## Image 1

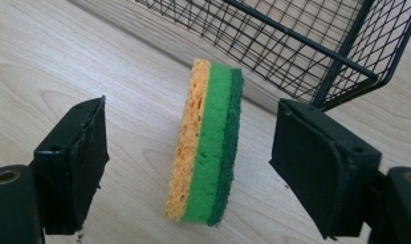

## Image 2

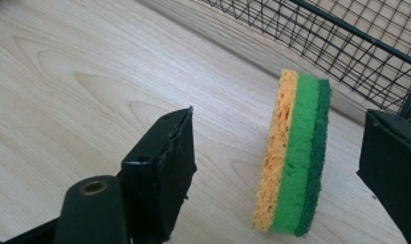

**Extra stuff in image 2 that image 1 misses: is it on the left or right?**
left

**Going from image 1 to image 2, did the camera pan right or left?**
left

